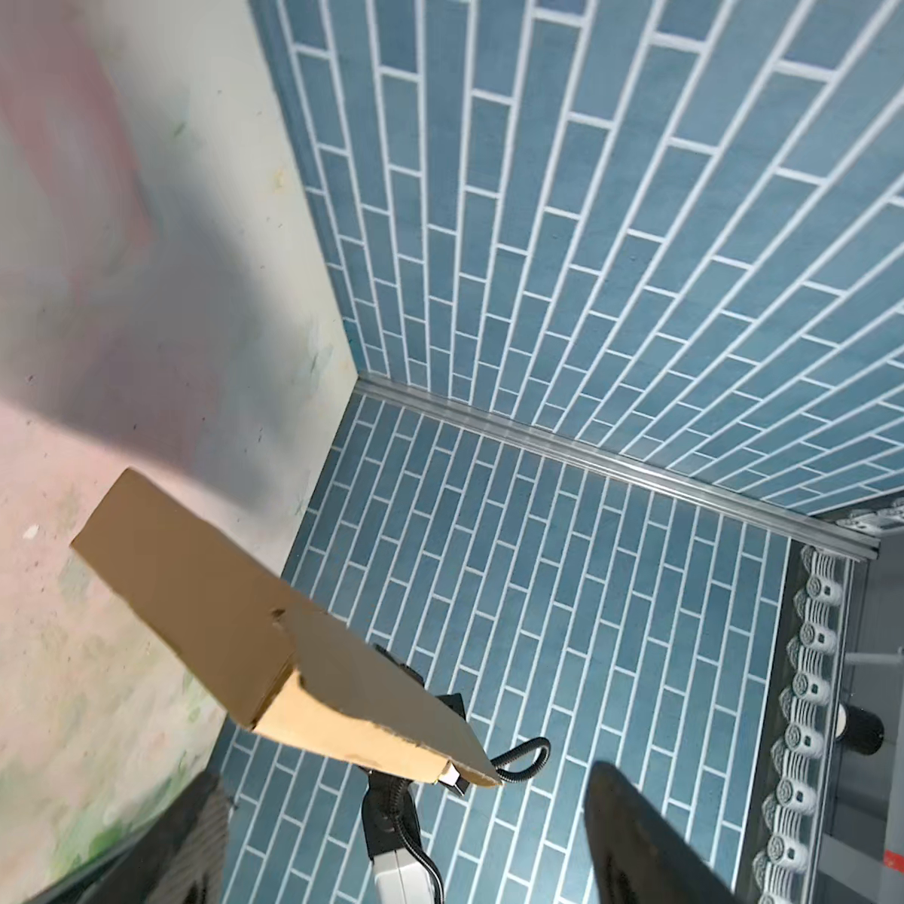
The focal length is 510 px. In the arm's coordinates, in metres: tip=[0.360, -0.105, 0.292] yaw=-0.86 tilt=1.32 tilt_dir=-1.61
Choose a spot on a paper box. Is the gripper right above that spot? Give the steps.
Paper box: at (247, 627)
Spot straight below the gripper: left of the picture
Offset right in the picture: about 0.020 m
Offset up in the picture: about -0.115 m
Picture right, in the arm's axes = (cos(yaw), sin(yaw)) = (cos(-0.86), sin(-0.86)) = (0.652, -0.758)
Picture up, in the arm's axes = (-sin(yaw), cos(yaw)) = (0.758, 0.652)
Move = offset right * picture right + offset up * picture up = 0.020 * (0.652, -0.758) + (-0.115) * (0.758, 0.652) = (-0.074, -0.090) m
Target = tip + move = (0.360, -0.105) + (-0.074, -0.090) = (0.286, -0.195) m
Distance to move = sqrt((-0.074)^2 + (-0.090)^2) = 0.117 m
Lined up (within 0.02 m)? 0.117 >= 0.02, so no
